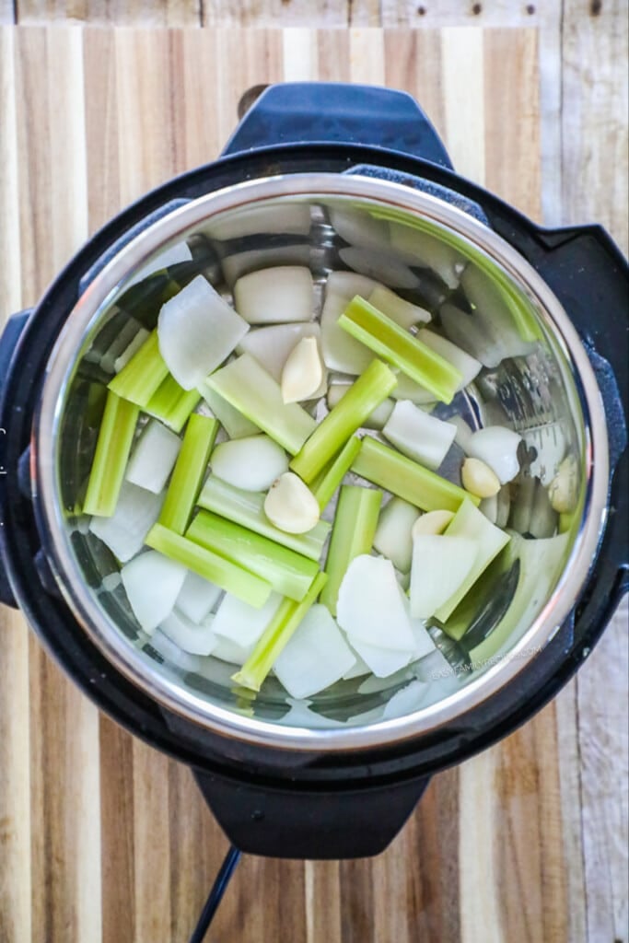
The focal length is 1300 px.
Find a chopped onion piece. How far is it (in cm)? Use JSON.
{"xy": [197, 331], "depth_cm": 60.0}
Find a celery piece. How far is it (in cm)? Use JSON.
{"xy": [254, 553], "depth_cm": 61.5}
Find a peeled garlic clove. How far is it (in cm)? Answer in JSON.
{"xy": [302, 371], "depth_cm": 61.0}
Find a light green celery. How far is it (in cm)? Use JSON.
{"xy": [258, 518], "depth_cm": 62.0}
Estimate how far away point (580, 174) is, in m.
0.68
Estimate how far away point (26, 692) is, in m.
0.65
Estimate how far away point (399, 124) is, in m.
0.58
